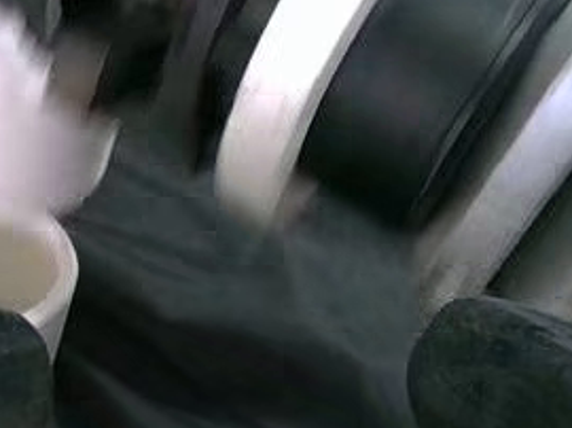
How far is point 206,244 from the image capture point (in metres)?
0.271

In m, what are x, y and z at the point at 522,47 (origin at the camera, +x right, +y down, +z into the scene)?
(0.026, -0.018, 0.104)

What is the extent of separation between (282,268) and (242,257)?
0.042 feet

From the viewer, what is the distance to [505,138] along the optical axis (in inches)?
4.13

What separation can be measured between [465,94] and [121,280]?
6.11 inches

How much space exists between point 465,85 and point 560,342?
3.5cm

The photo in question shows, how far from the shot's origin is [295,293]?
262mm

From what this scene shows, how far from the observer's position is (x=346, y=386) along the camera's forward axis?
0.237 metres

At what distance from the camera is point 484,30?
0.104 m

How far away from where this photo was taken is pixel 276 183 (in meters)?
0.111

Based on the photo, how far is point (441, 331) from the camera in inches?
3.79

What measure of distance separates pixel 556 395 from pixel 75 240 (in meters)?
0.192

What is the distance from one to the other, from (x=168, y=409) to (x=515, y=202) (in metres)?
0.120

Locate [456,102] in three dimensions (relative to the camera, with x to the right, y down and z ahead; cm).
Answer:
(1.9, -1.2, 10.4)

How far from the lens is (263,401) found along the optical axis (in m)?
0.217

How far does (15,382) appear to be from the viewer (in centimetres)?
8.3

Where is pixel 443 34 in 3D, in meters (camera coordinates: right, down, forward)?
(0.017, -0.020, 0.104)
